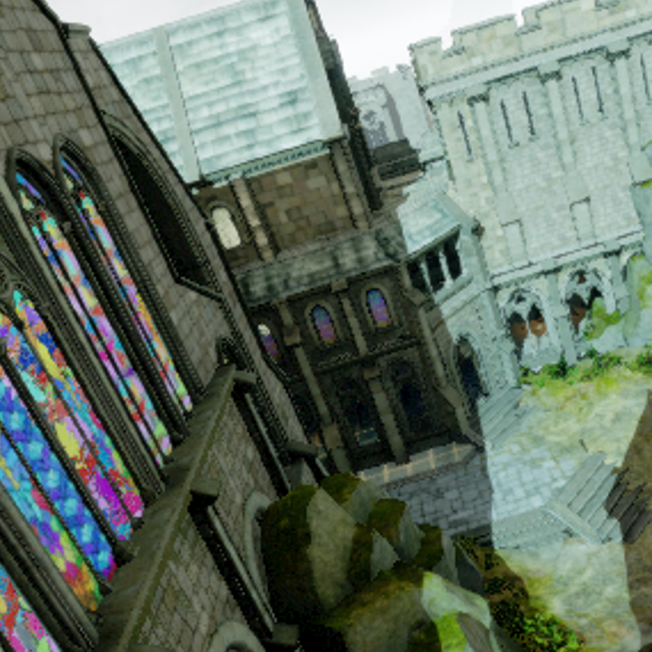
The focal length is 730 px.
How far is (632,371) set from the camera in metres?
32.5

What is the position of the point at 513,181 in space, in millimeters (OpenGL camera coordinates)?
(8888, 6765, -33590)

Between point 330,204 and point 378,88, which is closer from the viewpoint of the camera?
point 330,204

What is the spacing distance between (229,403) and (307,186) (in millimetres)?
13356

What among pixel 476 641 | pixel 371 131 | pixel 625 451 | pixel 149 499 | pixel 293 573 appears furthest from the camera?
pixel 371 131

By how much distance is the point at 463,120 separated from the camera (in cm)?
3294

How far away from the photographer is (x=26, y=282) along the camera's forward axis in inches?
555

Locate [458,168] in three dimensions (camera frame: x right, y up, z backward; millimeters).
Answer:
(6286, 7301, -33688)

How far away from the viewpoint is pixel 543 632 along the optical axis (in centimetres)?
2147

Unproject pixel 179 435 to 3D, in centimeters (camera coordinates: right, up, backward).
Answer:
(-322, -256, -1779)

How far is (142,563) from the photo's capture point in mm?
13535

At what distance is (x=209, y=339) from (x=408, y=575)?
877 centimetres

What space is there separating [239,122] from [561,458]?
64.0ft

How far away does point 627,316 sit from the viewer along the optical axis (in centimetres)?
3435

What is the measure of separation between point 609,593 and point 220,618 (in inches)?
550

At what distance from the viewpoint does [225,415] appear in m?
20.5

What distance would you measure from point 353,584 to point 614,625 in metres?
8.69

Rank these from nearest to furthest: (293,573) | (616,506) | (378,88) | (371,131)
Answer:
(293,573) → (616,506) → (378,88) → (371,131)

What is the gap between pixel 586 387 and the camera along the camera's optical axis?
33490 mm

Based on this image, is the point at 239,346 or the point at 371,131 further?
the point at 371,131

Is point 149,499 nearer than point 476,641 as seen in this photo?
Yes

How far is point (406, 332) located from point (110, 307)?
17482mm

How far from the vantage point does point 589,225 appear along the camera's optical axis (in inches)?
1317
